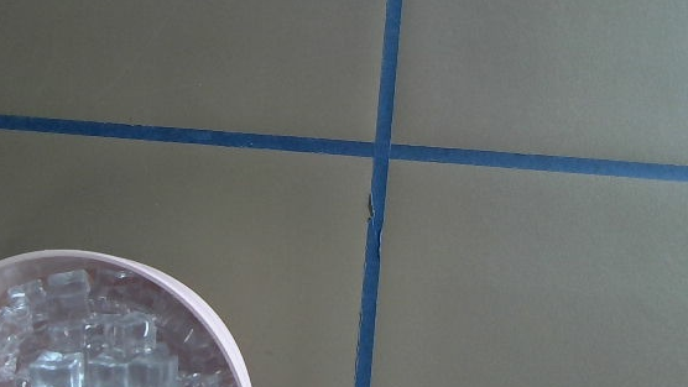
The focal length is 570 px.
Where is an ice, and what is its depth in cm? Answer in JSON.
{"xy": [57, 372], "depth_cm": 32.9}
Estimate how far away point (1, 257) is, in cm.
39.8
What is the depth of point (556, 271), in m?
0.372
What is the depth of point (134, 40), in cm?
39.8
